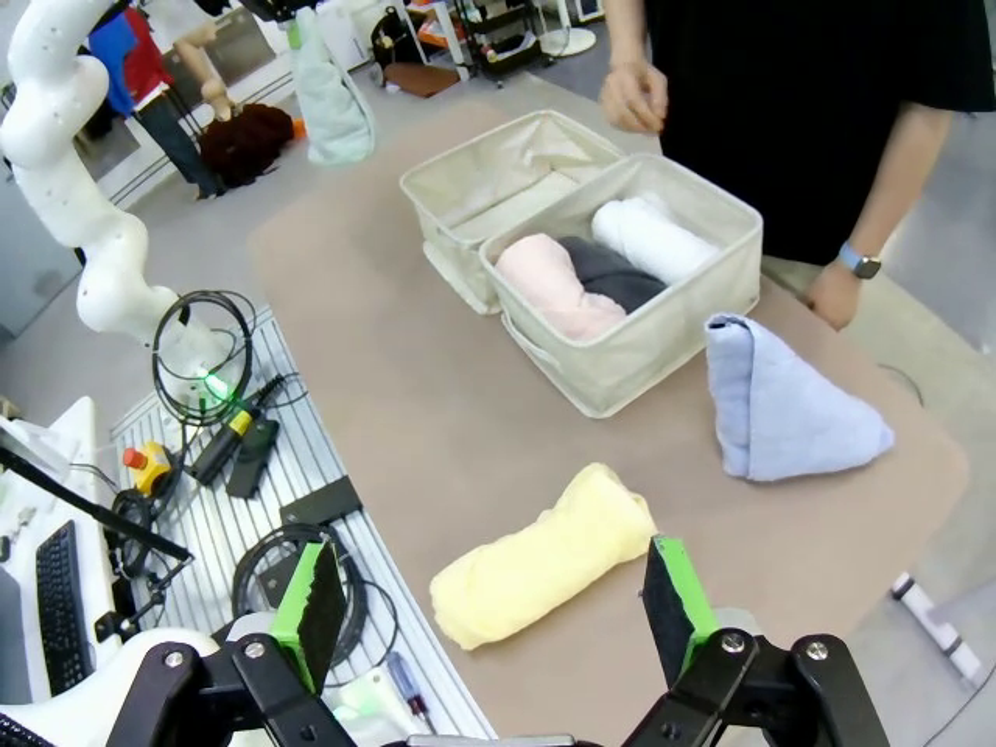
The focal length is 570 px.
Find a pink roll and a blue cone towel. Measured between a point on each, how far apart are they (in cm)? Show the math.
Pink roll: at (545, 280), depth ≈ 63.7 cm
Blue cone towel: at (786, 411), depth ≈ 48.2 cm
Gap across the image ≈ 26.0 cm
Depth gap = 63.7 - 48.2 = 15.5 cm
Straight-line distance = √(gap across the image² + depth gap²) = √(26.0² + 15.5²) = 30.3 cm
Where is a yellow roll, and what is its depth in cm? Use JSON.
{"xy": [545, 548], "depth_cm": 50.7}
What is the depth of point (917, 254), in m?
1.678
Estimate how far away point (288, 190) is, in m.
2.927
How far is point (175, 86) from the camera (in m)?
2.856
